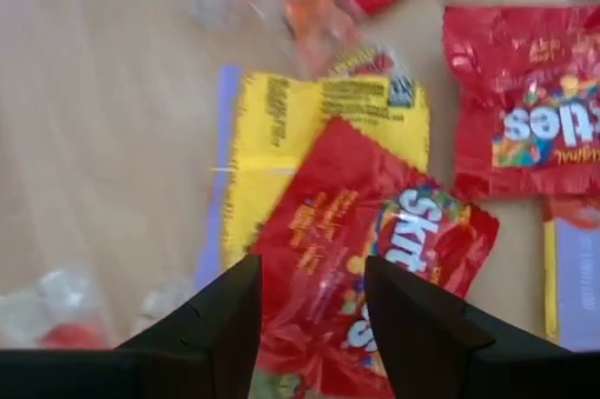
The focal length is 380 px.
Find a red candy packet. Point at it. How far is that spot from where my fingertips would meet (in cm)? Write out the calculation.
Where the fingertips would meet: pixel (321, 271), depth: about 11.0 cm
Red candy packet: pixel (362, 207), depth: about 12.3 cm
Forward = object depth - fingertip depth = 12.3 - 11.0 = 1.3 cm
Right of the fingertips: about 1.5 cm
Down from the fingertips: about -1.8 cm
Total distance = sqrt(forward^2 + right^2 + down^2) = sqrt(1.3^2 + 1.5^2 + (-1.8)^2) = 2.7 cm
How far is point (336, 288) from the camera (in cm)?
11.6
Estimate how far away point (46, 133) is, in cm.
16.2
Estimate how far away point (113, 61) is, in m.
0.165
